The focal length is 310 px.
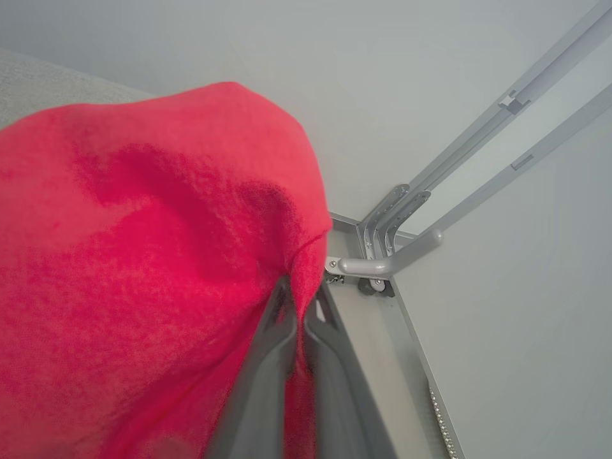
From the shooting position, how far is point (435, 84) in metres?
0.59

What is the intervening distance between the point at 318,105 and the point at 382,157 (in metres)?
0.20

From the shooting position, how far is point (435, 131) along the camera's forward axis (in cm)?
66.9

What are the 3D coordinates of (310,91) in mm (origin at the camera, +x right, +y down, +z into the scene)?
(8, -256, 585)

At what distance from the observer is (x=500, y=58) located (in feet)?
1.82

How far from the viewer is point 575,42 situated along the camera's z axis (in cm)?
48.8

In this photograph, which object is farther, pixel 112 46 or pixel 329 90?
pixel 329 90

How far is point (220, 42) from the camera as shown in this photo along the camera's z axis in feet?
1.63

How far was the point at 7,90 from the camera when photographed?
219 mm

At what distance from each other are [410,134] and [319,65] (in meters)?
0.25

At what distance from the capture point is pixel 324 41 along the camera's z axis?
0.52m

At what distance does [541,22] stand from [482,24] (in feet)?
0.31

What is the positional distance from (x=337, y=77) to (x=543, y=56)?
355mm

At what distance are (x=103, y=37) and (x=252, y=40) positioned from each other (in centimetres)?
23.0

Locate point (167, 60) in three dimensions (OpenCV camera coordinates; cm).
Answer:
(-22.9, -28.0, 51.0)

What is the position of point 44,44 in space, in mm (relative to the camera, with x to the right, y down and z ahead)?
(-406, -288, 460)

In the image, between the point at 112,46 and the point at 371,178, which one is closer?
the point at 112,46

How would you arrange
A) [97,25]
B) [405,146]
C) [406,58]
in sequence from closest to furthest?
[97,25] < [406,58] < [405,146]

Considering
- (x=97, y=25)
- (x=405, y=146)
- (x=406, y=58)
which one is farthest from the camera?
(x=405, y=146)

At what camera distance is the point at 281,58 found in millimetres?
532

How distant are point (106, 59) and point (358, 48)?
0.42 metres

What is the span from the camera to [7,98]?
215 mm
